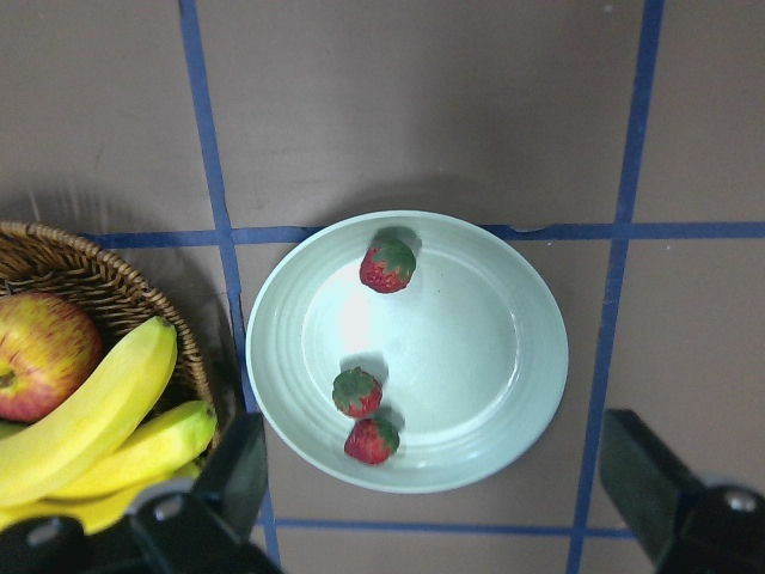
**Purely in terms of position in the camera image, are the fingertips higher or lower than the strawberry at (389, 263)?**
Lower

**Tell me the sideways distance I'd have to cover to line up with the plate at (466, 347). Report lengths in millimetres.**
Right 31 millimetres

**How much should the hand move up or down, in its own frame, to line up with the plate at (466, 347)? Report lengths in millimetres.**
Down 41 millimetres

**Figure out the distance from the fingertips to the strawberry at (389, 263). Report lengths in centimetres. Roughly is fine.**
16 centimetres

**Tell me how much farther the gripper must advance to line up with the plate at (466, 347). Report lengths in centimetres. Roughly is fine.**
19 centimetres

